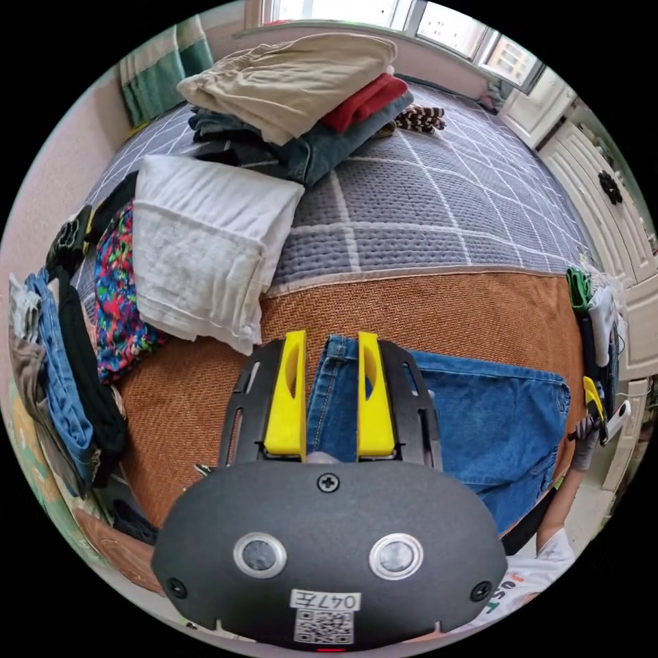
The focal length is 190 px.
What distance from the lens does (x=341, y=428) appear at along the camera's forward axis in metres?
0.322

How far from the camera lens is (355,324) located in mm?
370

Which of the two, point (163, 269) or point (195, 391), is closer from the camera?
point (163, 269)

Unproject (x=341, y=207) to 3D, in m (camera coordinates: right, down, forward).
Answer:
(0.026, -0.302, 0.406)

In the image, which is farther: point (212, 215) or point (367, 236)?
point (367, 236)

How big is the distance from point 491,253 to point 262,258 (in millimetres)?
669

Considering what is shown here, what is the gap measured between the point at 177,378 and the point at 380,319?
1.450 feet

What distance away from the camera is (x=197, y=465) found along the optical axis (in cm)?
29.4

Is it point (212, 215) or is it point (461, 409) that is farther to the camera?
point (461, 409)

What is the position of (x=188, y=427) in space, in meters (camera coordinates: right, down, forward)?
(-0.295, 0.195, 0.308)

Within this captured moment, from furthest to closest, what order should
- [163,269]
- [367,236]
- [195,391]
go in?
[367,236], [195,391], [163,269]

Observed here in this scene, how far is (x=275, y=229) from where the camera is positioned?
11.96 inches

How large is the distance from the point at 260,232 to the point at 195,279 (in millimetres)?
136

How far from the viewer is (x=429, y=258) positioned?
0.420 meters

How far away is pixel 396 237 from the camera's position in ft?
1.361

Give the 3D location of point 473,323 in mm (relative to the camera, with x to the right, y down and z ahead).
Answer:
(362, -26, 413)

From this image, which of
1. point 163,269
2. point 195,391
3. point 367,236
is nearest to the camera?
point 163,269

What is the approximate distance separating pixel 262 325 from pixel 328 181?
40.8 centimetres

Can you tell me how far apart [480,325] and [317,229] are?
0.471 metres

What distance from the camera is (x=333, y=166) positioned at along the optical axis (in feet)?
1.283

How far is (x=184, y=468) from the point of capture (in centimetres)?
28.6

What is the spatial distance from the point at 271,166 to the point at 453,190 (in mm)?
609

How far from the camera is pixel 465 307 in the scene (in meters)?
0.416
